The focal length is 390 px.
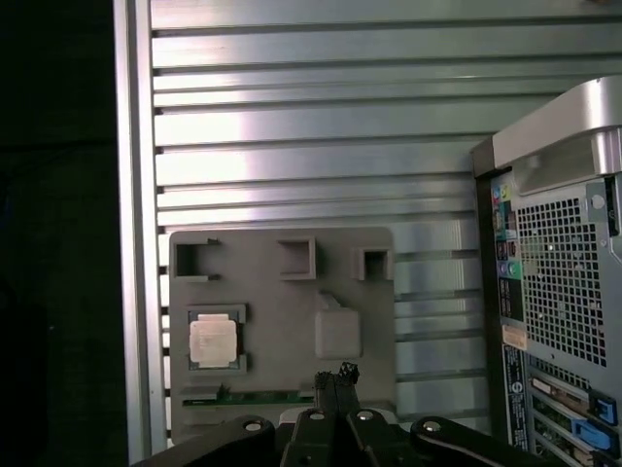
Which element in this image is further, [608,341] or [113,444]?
[113,444]

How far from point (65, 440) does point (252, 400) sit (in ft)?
3.865

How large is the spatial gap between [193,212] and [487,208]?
11.30 inches

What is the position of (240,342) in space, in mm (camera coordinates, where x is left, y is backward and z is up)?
(67, -372, -100)

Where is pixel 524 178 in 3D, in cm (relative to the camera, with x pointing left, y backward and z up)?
(-18.2, -32.4, 5.1)

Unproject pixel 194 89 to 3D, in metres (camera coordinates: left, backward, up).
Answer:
(0.116, -0.387, 0.151)

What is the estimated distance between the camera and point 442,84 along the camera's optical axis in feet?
1.287

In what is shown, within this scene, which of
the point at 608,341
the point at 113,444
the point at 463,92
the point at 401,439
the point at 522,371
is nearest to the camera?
the point at 401,439

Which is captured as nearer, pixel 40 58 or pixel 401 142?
pixel 401 142

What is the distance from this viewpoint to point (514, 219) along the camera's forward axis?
335 mm

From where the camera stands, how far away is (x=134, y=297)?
0.378 metres

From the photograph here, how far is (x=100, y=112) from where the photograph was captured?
3.987ft

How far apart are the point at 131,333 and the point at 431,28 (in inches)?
16.97

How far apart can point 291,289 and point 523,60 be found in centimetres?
33.5

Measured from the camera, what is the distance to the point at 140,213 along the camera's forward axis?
38.4 centimetres

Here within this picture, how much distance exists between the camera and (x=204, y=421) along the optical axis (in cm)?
36.6

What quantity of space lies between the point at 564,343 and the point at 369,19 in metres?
0.345

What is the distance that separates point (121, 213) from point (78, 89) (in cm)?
110.1

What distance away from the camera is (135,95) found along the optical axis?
38.5 centimetres

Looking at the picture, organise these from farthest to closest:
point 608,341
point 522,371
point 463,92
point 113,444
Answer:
point 113,444 > point 463,92 > point 522,371 > point 608,341

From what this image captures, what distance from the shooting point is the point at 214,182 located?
1.261 feet

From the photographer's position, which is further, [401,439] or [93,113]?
[93,113]

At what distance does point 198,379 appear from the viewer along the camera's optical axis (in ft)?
1.207
